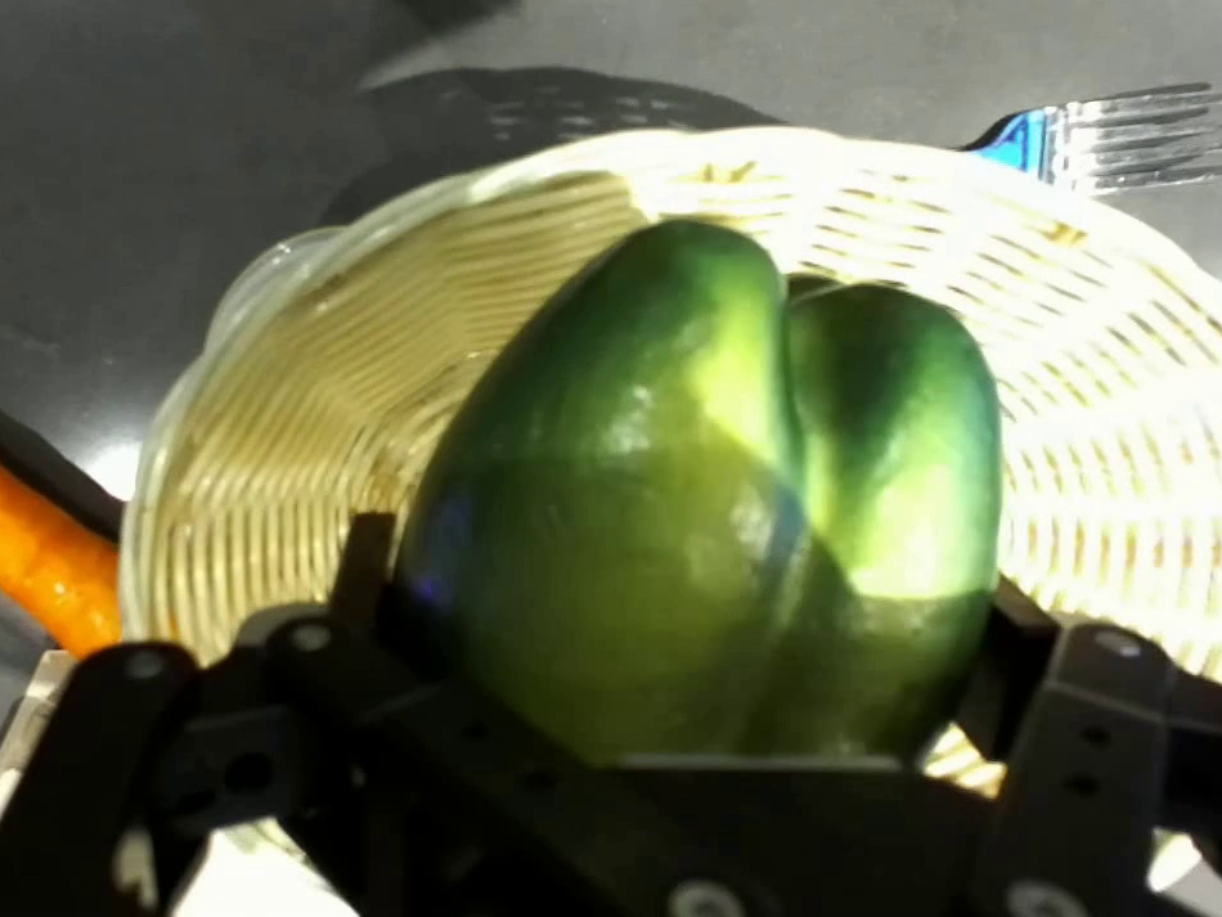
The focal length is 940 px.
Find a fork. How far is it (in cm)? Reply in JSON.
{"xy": [1154, 139], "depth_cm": 26.2}
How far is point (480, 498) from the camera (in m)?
0.121
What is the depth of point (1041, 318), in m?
0.186
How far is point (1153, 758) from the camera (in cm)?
9.0
